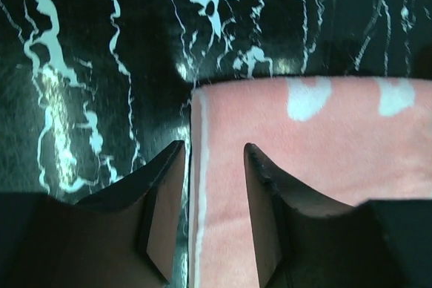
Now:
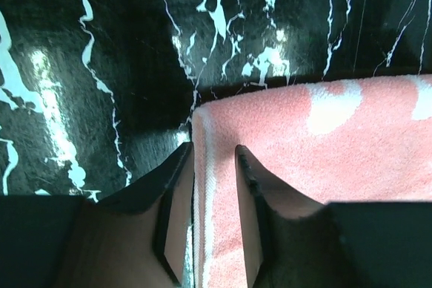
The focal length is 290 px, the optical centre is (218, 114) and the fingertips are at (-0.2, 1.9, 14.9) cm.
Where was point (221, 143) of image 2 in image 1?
[214, 119]
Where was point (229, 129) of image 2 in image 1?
[220, 108]
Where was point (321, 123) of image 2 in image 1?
[298, 111]
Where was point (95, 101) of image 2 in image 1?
[116, 80]
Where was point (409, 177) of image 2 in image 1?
[382, 170]
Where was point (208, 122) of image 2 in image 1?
[203, 101]
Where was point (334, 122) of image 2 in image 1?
[310, 111]
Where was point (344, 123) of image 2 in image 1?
[319, 113]
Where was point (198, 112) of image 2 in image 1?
[196, 93]
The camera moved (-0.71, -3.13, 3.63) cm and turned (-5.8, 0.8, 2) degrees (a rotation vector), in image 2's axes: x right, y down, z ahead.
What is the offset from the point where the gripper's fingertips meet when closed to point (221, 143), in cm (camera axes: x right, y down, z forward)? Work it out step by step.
In image 1: (214, 119)
Lens distortion: small
With the camera's turn undone = (214, 119) rotated by (5.8, -0.8, -2) degrees = (210, 90)
Parallax in y = 90 - 143 = -53 px
Pixels from centre = 90 - 114 = -24 px
Depth = (focal length × move down - pixels from centre × move ahead) / parallax = (290 × (-3.13) - (-24) × 3.63) / (-53) = (-907.7 - (-87.12)) / (-53) = -820.58 / (-53) = 15.5 cm
Right of the camera = (x - centre x) × depth / focal length = (221 - 218) × 15.5 / 290 = 0.2 cm
Down from the camera = (y - centre y) × depth / focal length = (143 - 114) × 15.5 / 290 = 1.6 cm
From the fingertips = (right, down, depth) - fingertips = (0.2, 1.6, 15.5) - (-0.2, 1.9, 14.9) = (0.4, -0.3, 0.6) cm
Between the fingers? maybe
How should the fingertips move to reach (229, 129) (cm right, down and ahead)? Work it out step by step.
In image 1: (220, 108)
Lens distortion: small
With the camera's turn undone = (220, 108) rotated by (5.8, -0.8, -2) degrees = (215, 78)
Parallax in y = 78 - 129 = -51 px
Pixels from centre = 78 - 114 = -36 px
Depth = (focal length × move down - pixels from centre × move ahead) / parallax = (290 × (-3.13) - (-36) × 3.63) / (-51) = (-907.7 - (-130.68)) / (-51) = -777.02 / (-51) = 15.2 cm
Right of the camera = (x - centre x) × depth / focal length = (229 - 218) × 15.2 / 290 = 0.6 cm
Down from the camera = (y - centre y) × depth / focal length = (129 - 114) × 15.2 / 290 = 0.8 cm
From the fingertips = (right, down, depth) - fingertips = (0.6, 0.8, 15.2) - (-0.2, 1.9, 14.9) = (0.8, -1.1, 0.3) cm
Between the fingers? maybe
